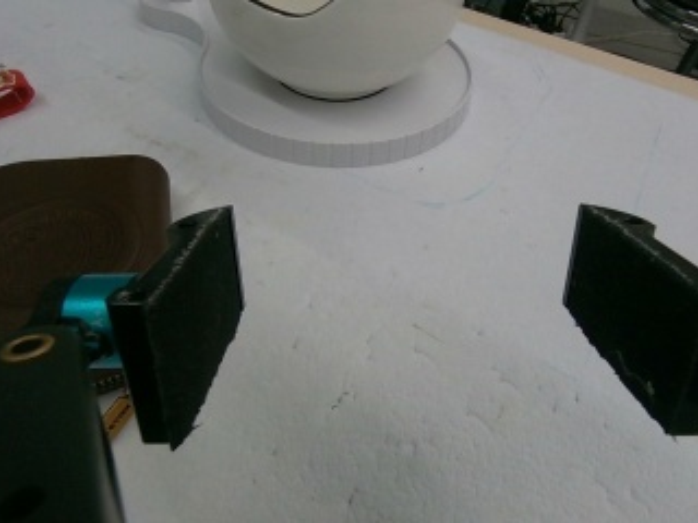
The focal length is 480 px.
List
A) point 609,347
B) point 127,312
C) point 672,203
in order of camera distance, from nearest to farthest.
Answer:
point 127,312, point 609,347, point 672,203

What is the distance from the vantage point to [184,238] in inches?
3.69

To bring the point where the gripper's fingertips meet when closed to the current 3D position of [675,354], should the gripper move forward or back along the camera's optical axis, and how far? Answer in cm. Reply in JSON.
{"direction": "back", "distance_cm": 3.6}

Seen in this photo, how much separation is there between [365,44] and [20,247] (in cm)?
16.1

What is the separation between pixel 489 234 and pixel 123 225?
156mm

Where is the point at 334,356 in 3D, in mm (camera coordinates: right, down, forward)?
(-5, 35, 178)

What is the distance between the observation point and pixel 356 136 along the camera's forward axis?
0.804 feet

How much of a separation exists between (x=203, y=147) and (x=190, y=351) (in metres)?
0.191

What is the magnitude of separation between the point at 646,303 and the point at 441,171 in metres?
0.175

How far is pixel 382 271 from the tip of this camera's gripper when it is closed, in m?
0.092

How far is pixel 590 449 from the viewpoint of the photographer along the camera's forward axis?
0.158m

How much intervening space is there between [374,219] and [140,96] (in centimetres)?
16.6

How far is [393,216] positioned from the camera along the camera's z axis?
0.741 feet

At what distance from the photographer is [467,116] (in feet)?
0.927

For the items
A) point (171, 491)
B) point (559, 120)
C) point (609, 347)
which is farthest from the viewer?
point (559, 120)

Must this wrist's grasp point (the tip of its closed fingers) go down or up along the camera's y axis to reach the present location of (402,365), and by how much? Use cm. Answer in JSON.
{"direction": "down", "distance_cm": 3.2}

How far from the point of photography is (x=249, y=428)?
160 millimetres

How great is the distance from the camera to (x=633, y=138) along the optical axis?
0.274 metres

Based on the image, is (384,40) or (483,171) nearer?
(384,40)

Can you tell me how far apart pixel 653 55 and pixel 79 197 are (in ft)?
6.754

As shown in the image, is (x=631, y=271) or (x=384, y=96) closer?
(x=631, y=271)

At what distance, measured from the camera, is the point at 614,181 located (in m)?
0.248

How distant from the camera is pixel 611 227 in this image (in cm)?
9.2

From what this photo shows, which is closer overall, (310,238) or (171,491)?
(171,491)

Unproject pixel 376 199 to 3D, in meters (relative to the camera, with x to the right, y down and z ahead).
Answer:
(0.014, -0.031, 0.233)

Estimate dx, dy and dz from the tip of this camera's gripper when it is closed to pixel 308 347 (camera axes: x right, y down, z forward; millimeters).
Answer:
(-28, 26, 68)

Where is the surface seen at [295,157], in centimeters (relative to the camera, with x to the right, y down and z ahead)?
(-2.7, -5.4, 24.7)
